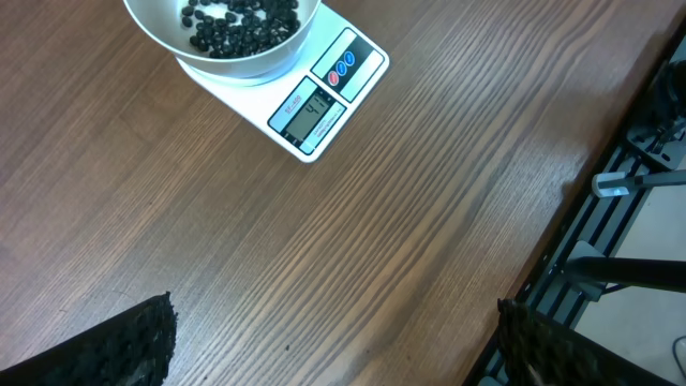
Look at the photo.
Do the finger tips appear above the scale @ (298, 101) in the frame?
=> No.
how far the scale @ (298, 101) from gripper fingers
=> 296 mm from the fingertips.
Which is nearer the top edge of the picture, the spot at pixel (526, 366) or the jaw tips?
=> The jaw tips are closer to the top edge than the spot at pixel (526, 366).
